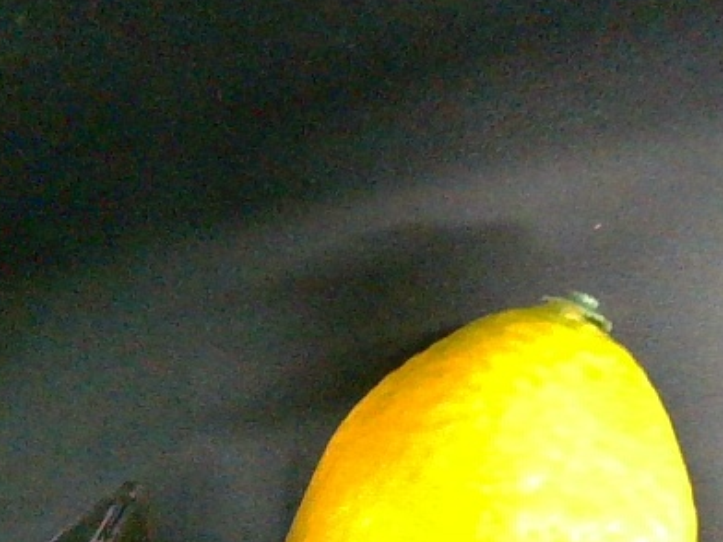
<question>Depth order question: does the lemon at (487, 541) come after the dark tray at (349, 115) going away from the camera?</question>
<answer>No.</answer>
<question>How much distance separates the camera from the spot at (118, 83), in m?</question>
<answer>Approximately 0.128 m.</answer>
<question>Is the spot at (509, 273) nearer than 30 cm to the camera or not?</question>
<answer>Yes.</answer>
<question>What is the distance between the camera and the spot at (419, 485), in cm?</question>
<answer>Approximately 7.8 cm.</answer>
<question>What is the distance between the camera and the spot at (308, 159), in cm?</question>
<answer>Approximately 12.6 cm.</answer>
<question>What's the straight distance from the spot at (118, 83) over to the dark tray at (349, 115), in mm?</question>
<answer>Approximately 39 mm.</answer>
